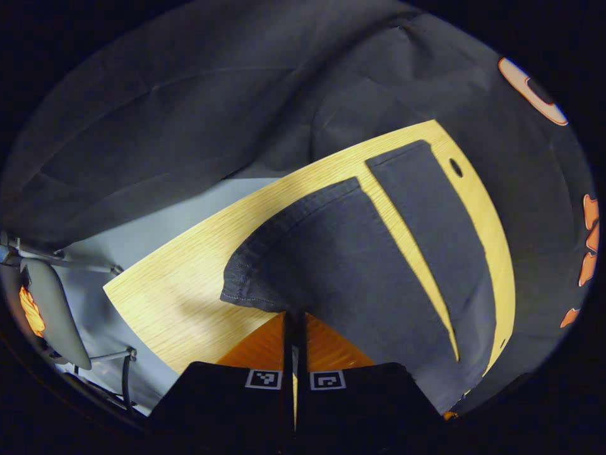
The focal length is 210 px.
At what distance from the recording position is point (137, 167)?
467 mm

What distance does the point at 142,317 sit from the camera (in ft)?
0.39

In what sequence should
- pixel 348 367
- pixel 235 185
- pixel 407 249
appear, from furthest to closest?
pixel 235 185, pixel 407 249, pixel 348 367

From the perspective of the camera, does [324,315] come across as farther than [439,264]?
No

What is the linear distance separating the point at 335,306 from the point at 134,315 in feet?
0.63

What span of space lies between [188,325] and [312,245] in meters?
0.14

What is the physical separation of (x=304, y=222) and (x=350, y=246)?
5.4 cm

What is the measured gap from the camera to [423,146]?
11.22 inches

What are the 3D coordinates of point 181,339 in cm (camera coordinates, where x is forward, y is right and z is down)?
(12.8, -10.6, 11.1)

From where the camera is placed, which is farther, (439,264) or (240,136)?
(240,136)

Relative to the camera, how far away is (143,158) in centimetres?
44.9

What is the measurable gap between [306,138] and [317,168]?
28.34 inches

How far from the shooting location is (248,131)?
2.005 ft

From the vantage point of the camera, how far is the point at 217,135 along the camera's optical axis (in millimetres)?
553

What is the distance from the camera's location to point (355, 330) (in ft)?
0.58

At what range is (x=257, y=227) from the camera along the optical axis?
171mm

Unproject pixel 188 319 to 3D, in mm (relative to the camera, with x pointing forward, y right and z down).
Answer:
(135, -97, 89)

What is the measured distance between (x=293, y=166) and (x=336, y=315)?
99.5 cm

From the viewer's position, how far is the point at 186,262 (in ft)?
0.48

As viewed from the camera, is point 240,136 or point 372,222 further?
point 240,136

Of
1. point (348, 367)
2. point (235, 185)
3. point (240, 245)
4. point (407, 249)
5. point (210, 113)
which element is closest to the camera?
point (348, 367)

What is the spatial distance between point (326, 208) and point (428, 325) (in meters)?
0.23

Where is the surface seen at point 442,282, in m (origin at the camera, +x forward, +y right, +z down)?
(0.237, 0.209, 0.091)
